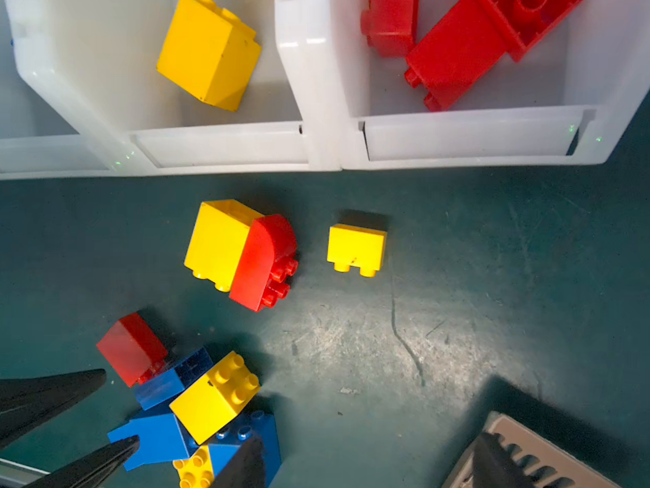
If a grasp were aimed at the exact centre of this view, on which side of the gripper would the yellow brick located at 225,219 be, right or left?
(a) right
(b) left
b
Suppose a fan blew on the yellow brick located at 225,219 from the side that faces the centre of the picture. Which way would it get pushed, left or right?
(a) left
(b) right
a
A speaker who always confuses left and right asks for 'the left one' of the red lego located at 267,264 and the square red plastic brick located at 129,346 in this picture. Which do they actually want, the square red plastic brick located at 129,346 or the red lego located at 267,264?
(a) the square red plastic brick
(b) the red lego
b
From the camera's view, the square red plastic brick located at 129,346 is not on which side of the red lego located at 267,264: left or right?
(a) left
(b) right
b
